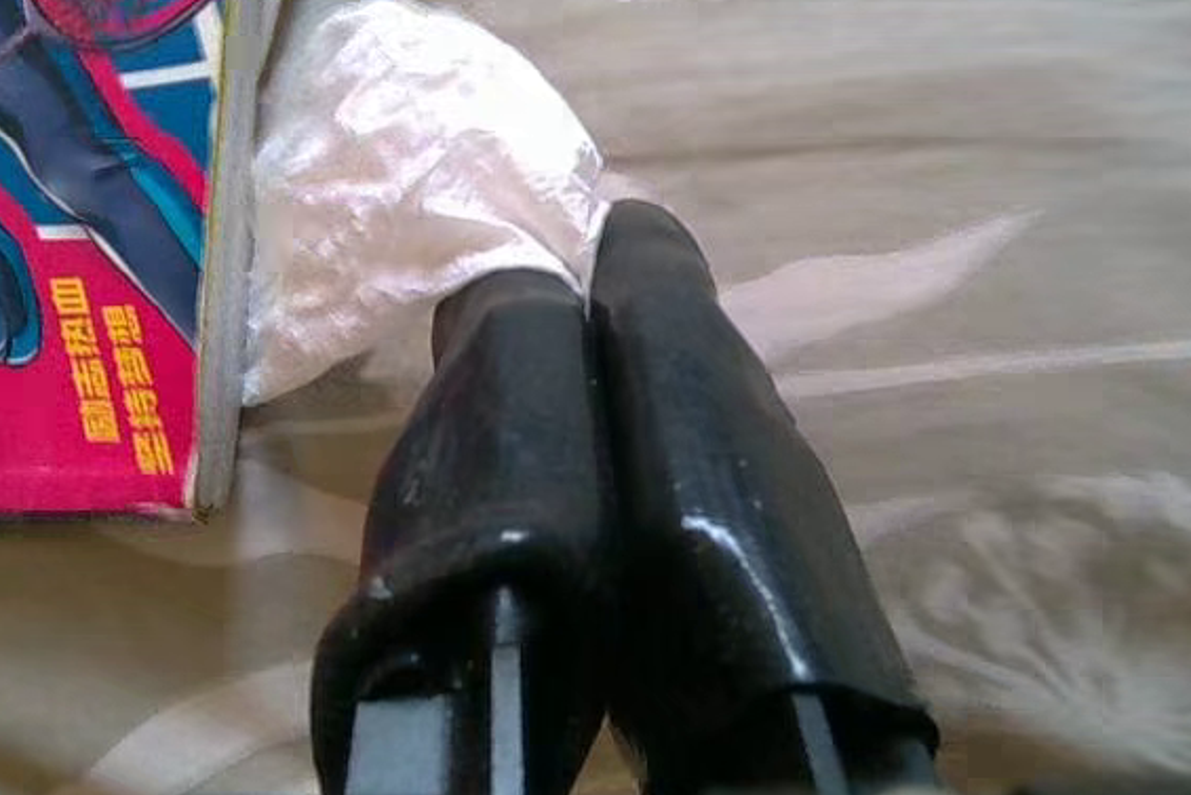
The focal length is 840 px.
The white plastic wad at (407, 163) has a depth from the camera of 0.100m.
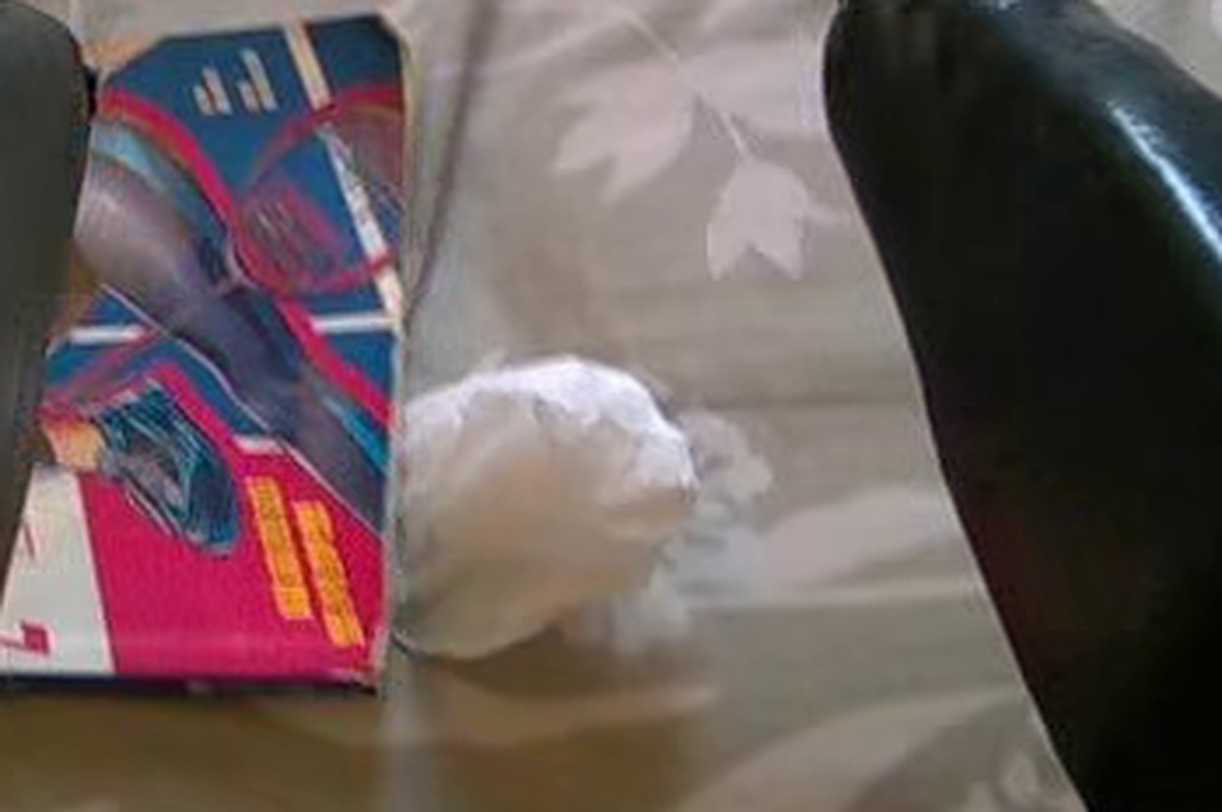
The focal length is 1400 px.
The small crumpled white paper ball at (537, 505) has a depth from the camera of 0.280m.
